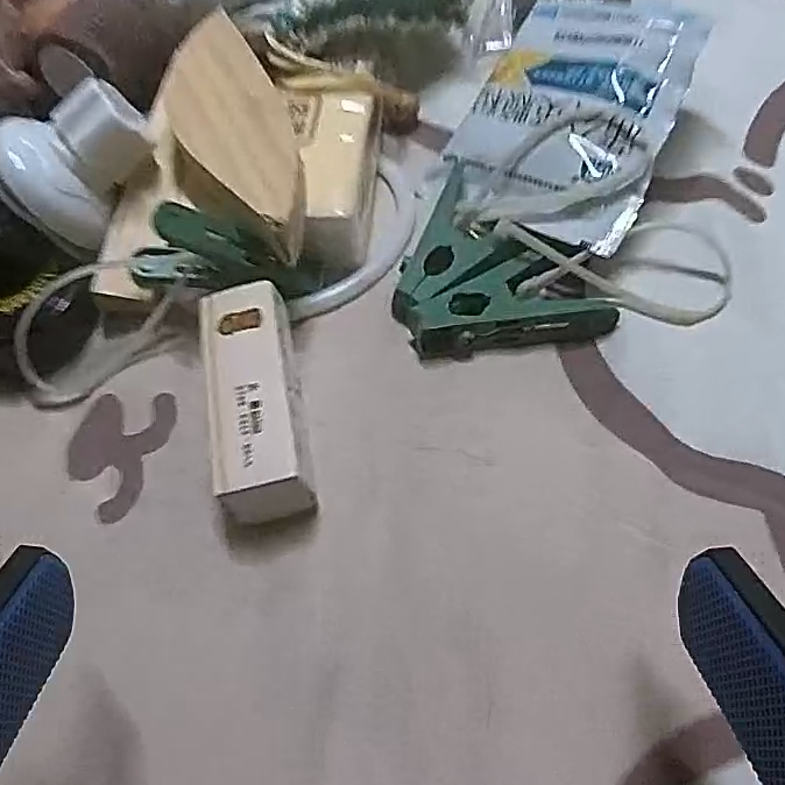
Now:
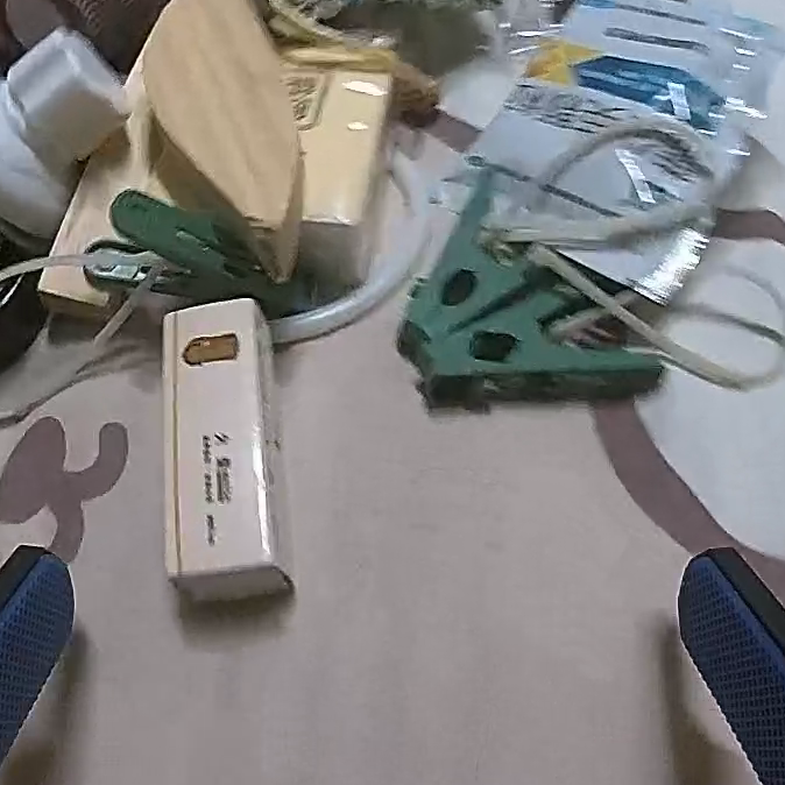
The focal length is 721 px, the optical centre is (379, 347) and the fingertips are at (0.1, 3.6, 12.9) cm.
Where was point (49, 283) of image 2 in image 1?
[100, 285]
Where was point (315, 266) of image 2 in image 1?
[320, 255]
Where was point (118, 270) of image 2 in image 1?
[157, 271]
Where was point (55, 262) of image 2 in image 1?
[104, 267]
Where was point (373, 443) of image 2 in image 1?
[376, 388]
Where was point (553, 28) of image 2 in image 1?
[511, 39]
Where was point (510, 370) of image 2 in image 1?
[485, 321]
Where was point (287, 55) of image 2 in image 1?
[283, 84]
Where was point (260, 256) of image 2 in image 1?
[274, 247]
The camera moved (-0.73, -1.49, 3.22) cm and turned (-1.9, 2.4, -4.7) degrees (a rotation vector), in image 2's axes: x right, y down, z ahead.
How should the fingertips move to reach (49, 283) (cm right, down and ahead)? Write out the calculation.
Match in image 1: (100, 285)
Lens distortion: large, but it has little effect on this depth
Corrected for the turn = (100, 285) rotated by (1.9, -2.4, 4.7) degrees = (71, 235)
Shift in y = 235 - 283 = -48 px
Pixels from centre = 235 - 347 = -112 px
Depth = (focal length · move down - pixels from centre · move ahead) / shift = (721 · (-1.49) - (-112) · 3.22) / (-48) = (-1074.29 - (-360.64)) / (-48) = -713.65 / (-48) = 14.9 cm
Right of the camera ≈ -7.3 cm
Down from the camera ≈ -1.4 cm
From the fingertips = (right, down, depth) - fingertips = (-7.3, -1.4, 14.9) - (0.1, 3.6, 12.9) = (-7.4, -5.0, 2.0) cm
Would closing now pinch that exact spot? no
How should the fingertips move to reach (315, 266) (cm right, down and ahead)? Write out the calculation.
Match in image 1: (320, 255)
Lens distortion: small
Corrected for the turn = (320, 255) rotated by (1.9, -2.4, 4.7) degrees = (298, 224)
Shift in y = 224 - 266 = -42 px
Pixels from centre = 224 - 347 = -123 px
Depth = (focal length · move down - pixels from centre · move ahead) / shift = (721 · (-1.49) - (-123) · 3.22) / (-42) = (-1074.29 - (-396.06)) / (-42) = -678.23 / (-42) = 16.1 cm
Right of the camera = (x - centre x) · depth / focal length = (315 - 379) · 16.1 / 721 = -1.4 cm
Down from the camera = (y - centre y) · depth / focal length = (266 - 347) · 16.1 / 721 = -1.8 cm
From the fingertips = (right, down, depth) - fingertips = (-1.4, -1.8, 16.1) - (0.1, 3.6, 12.9) = (-1.5, -5.4, 3.2) cm
Would closing now pinch that exact spot? no
